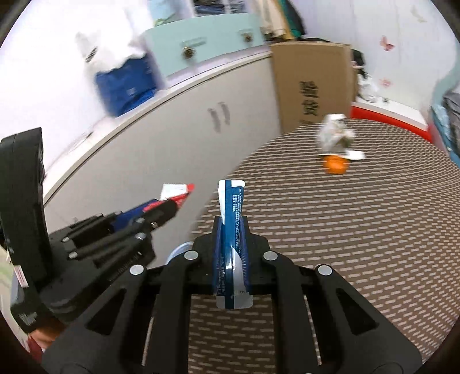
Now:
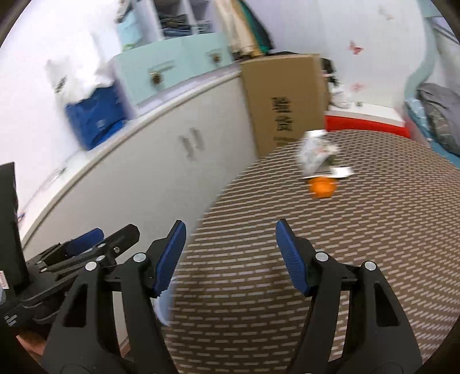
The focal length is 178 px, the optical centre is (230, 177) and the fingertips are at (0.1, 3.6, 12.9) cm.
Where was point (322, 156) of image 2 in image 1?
[337, 137]
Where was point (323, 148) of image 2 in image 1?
[339, 130]
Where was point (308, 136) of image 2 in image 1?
[328, 119]
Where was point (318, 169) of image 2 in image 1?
[333, 148]
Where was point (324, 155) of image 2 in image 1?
[339, 136]
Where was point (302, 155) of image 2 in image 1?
[321, 135]
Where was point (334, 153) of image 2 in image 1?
[351, 138]
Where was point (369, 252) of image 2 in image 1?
[365, 236]
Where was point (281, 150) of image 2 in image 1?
[303, 128]
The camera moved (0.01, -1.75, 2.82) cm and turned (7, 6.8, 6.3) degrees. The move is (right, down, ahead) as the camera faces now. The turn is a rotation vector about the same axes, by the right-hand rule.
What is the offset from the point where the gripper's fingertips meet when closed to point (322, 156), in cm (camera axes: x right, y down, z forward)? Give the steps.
Match in image 1: (337, 137)
Lens distortion: too large to triangulate
Estimated depth ~ 20.7 cm
Right of the camera ~ 11.8 cm
Down from the camera ~ -2.7 cm
Offset = (right, down, depth) - fingertips = (11.8, -2.7, 20.7) - (0.1, 3.6, 12.9) = (11.7, -6.3, 7.8) cm
Between the fingers? no
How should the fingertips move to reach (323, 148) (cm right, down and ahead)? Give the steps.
Match in image 1: (339, 130)
Lens distortion: too large to triangulate
Estimated depth ~ 21.8 cm
Right of the camera ~ 12.6 cm
Down from the camera ~ -4.0 cm
Offset = (right, down, depth) - fingertips = (12.6, -4.0, 21.8) - (0.1, 3.6, 12.9) = (12.5, -7.6, 8.9) cm
Between the fingers? no
